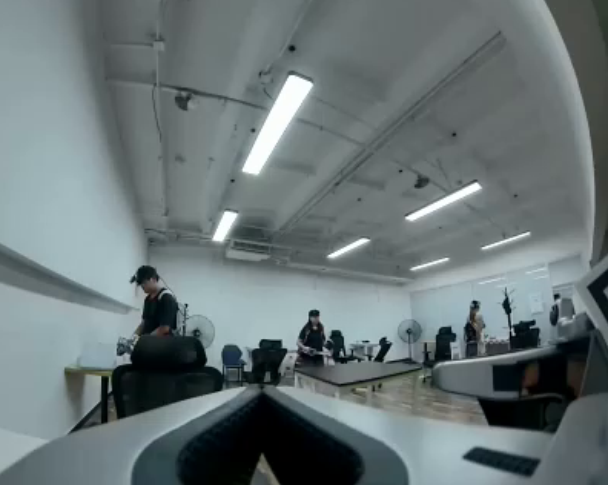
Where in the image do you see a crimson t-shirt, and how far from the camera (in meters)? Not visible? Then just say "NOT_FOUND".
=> NOT_FOUND
